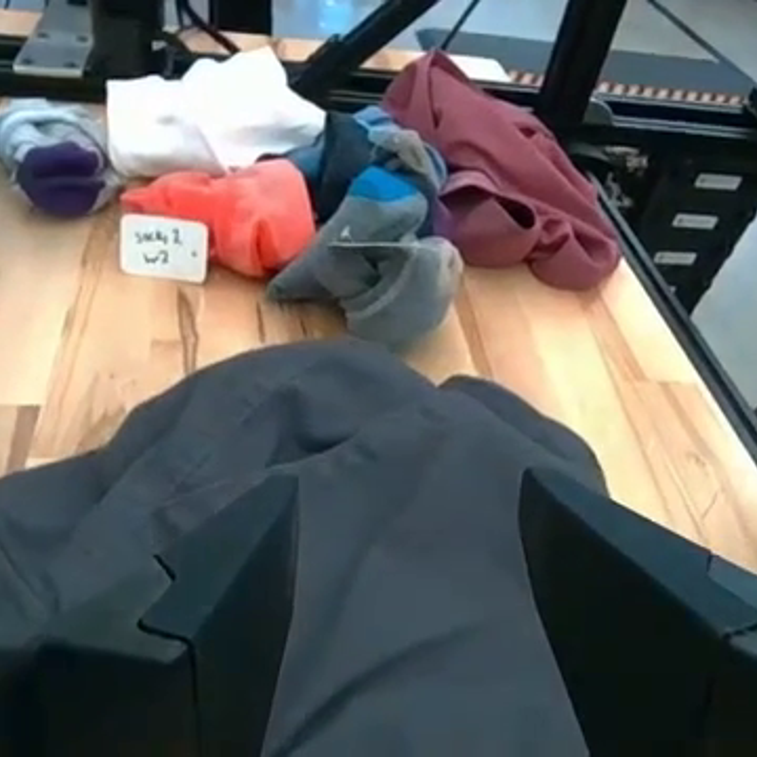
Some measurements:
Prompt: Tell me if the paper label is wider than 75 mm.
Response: no

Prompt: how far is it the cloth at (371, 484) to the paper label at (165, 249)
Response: roughly 205 mm

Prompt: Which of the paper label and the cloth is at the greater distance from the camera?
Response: the paper label

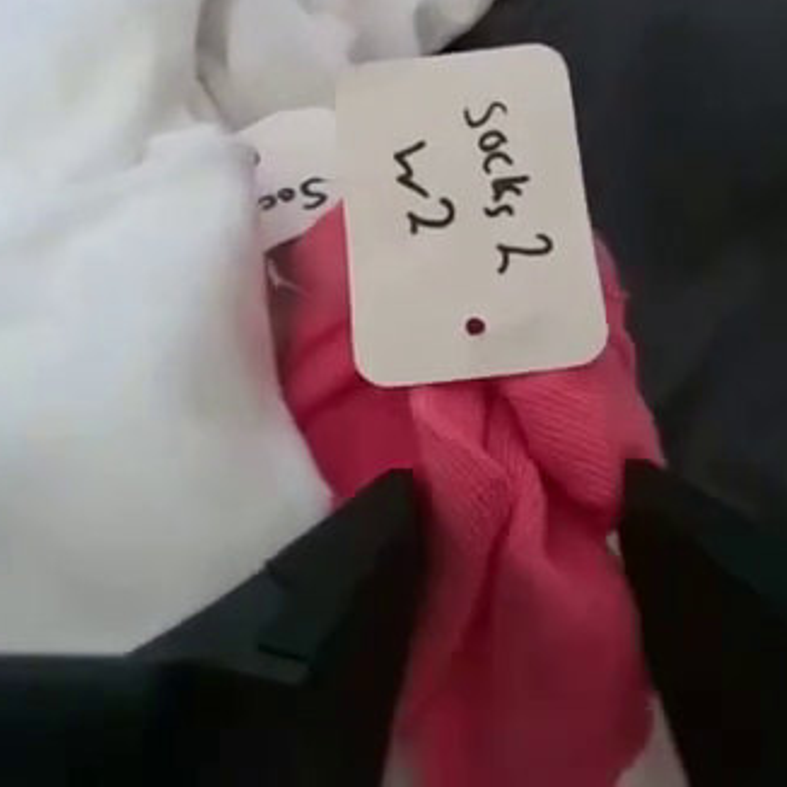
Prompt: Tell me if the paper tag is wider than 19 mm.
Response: yes

